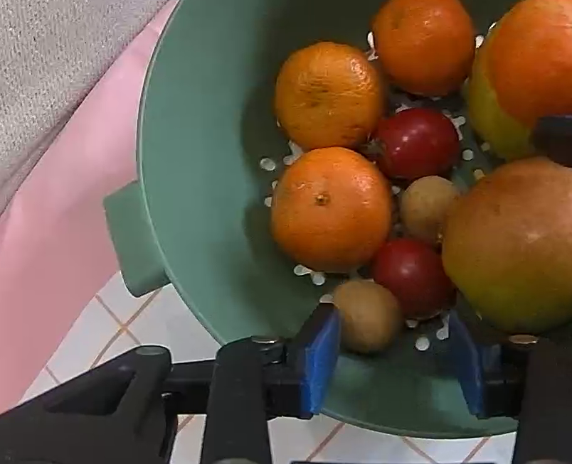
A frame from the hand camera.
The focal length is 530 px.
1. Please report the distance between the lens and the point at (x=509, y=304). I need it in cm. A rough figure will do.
15
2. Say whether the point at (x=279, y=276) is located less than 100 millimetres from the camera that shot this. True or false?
False.
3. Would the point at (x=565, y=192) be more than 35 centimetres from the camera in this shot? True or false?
False.
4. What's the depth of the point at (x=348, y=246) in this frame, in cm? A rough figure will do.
19
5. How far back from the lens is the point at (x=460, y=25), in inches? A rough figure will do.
7
